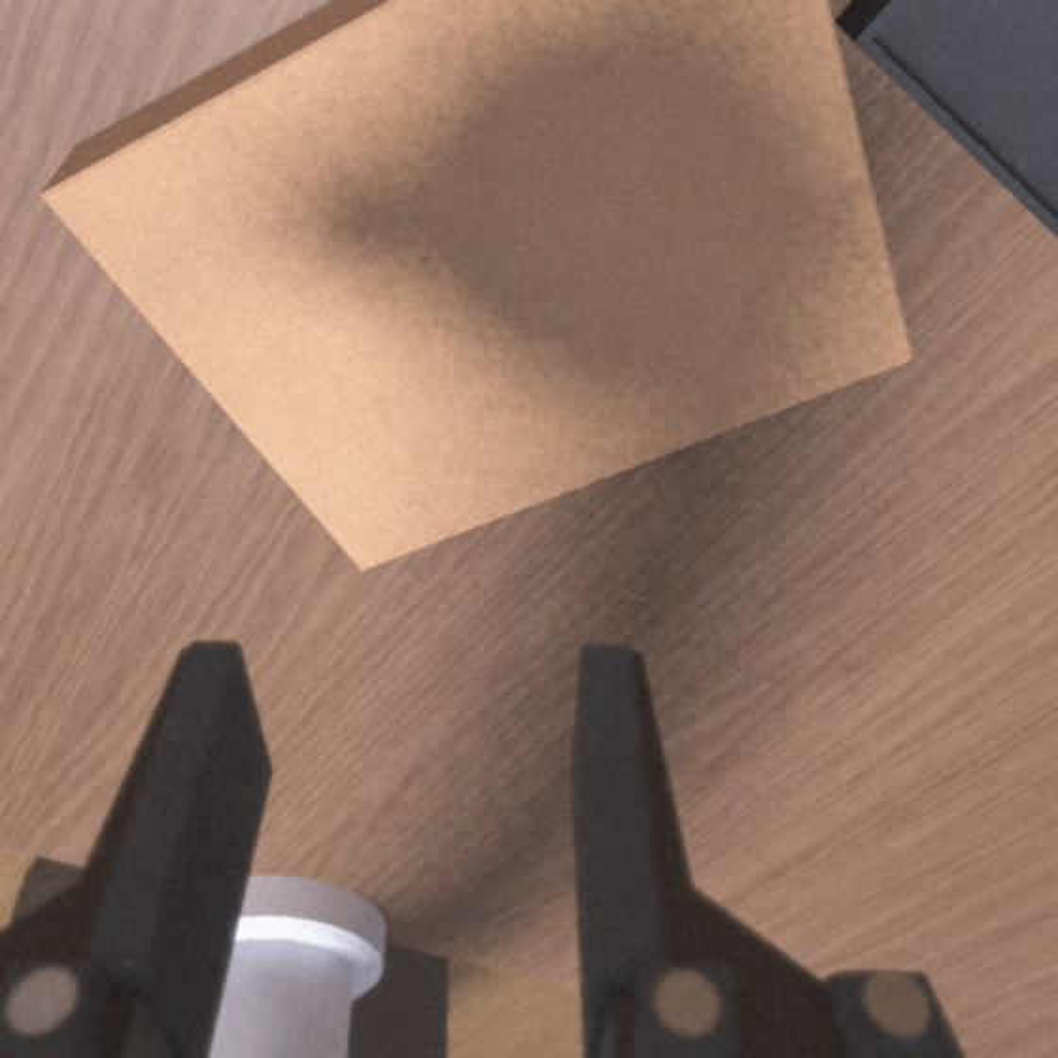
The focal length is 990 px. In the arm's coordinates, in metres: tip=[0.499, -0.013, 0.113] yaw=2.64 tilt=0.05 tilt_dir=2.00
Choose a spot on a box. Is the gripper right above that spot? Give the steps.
Box: at (497, 244)
Going straight down, the gripper lands at: (440, 230)
Gap right in the image ≈ 0.011 m
Gap up in the image ≈ -0.003 m
Image right, in the arm's axes = (cos(yaw), sin(yaw)) = (cos(2.64), sin(2.64)) = (-0.877, 0.481)
Image up, in the arm's axes = (-sin(yaw), cos(yaw)) = (-0.481, -0.877)
Move = gap right × image right + gap up × image up = 0.011 × (-0.877, 0.481) + (-0.003) × (-0.481, -0.877) = (-0.008, 0.008) m
Target = tip + move = (0.499, -0.013) + (-0.008, 0.008) = (0.491, -0.005) m
Length of the move = √((-0.008)² + 0.008²) = 0.011 m
Lined up (within 0.02 m)? 0.011 < 0.02, so yes
